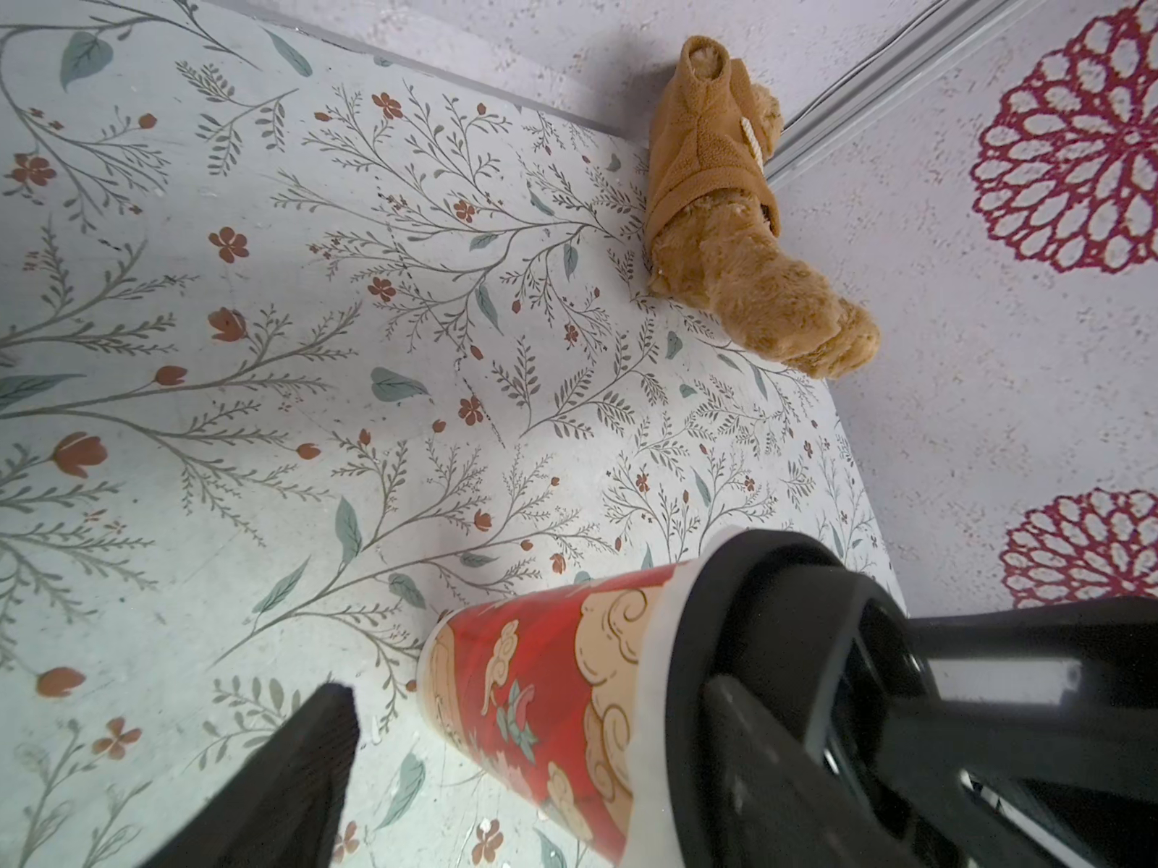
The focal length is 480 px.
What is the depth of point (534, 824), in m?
0.232
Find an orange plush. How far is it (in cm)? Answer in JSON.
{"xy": [723, 266], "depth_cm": 37.4}
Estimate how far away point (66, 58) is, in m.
0.196
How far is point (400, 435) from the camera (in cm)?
23.9
